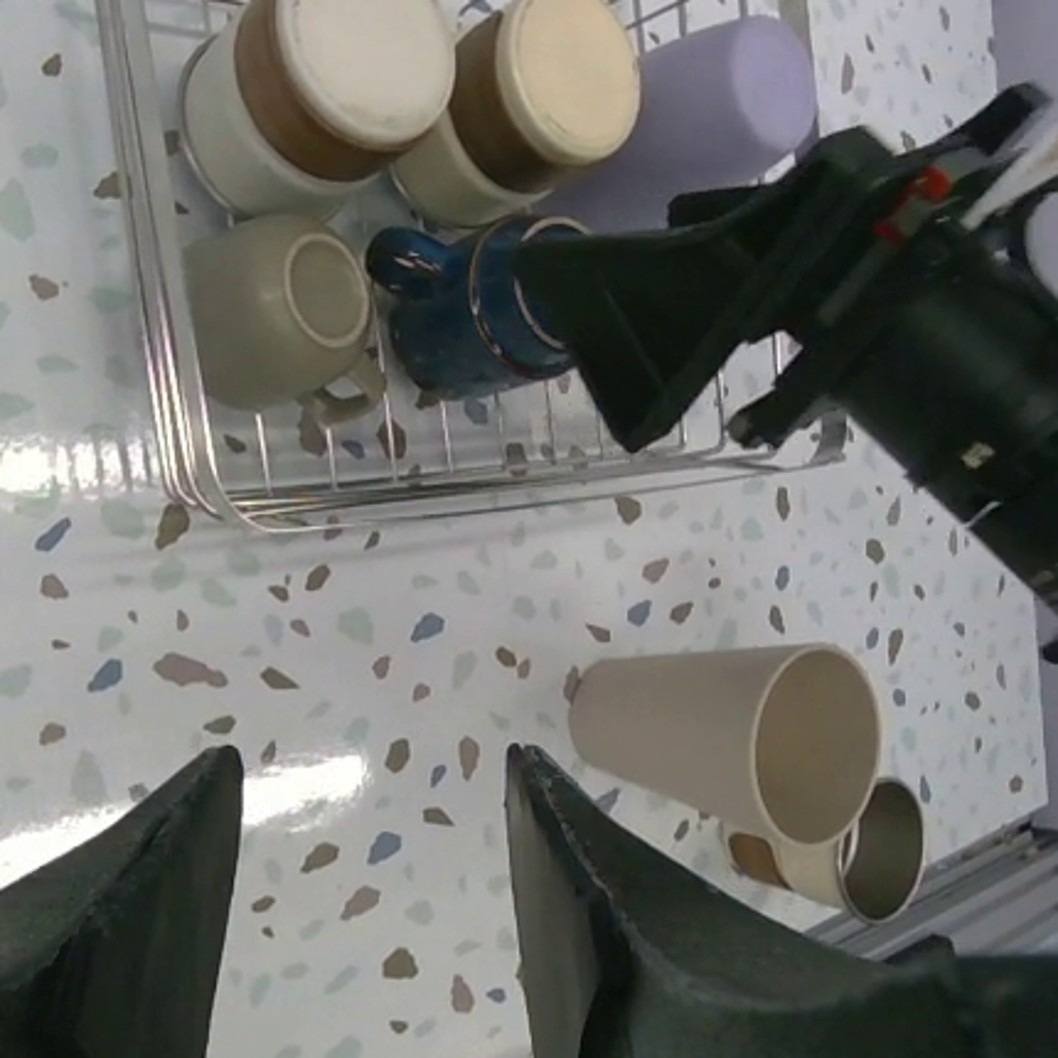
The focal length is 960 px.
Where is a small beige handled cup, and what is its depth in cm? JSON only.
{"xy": [685, 719], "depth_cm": 41.9}
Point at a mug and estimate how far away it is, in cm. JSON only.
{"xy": [466, 333], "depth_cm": 36.7}
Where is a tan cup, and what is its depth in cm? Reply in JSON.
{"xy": [864, 874], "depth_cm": 53.6}
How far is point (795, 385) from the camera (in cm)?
27.1
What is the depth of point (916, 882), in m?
0.51
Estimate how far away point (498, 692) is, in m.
0.47
